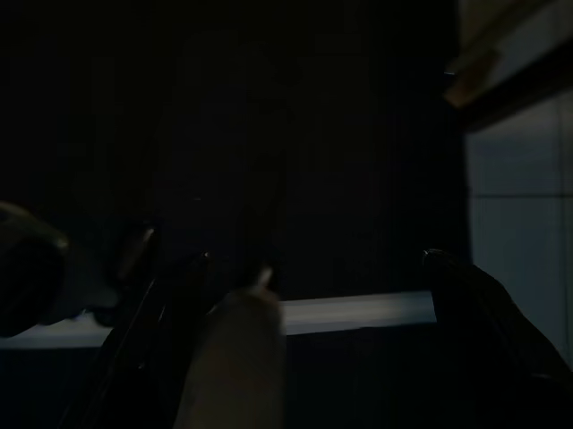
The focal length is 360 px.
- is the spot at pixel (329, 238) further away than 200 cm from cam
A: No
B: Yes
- A
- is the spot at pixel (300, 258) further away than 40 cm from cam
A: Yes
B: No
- A
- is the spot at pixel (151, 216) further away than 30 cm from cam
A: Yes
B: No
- A
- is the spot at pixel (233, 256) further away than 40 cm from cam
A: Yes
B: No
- A
